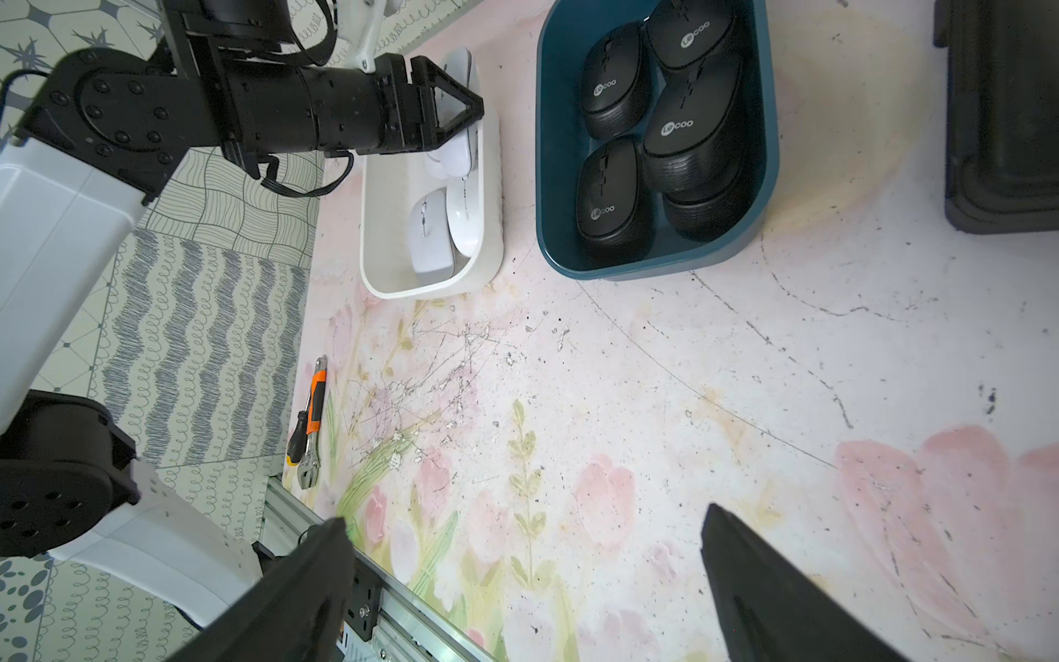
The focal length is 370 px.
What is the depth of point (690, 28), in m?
0.275
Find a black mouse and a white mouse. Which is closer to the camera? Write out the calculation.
Black mouse: at (615, 76), depth ≈ 31.0 cm
White mouse: at (428, 217), depth ≈ 46.3 cm
Compare the depths: 31.0 < 46.3
Answer: black mouse
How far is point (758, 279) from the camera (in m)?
0.258
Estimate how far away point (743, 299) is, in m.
0.262
